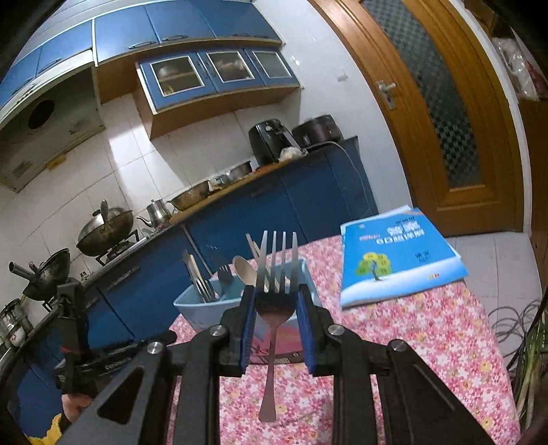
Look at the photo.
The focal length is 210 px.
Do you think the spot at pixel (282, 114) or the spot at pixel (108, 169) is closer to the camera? The spot at pixel (108, 169).
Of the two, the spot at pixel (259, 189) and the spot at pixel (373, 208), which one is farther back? The spot at pixel (373, 208).
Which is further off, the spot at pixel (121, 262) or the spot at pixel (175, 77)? The spot at pixel (175, 77).
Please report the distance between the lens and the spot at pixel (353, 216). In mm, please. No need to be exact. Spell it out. One thousand two hundred forty-six millimetres.
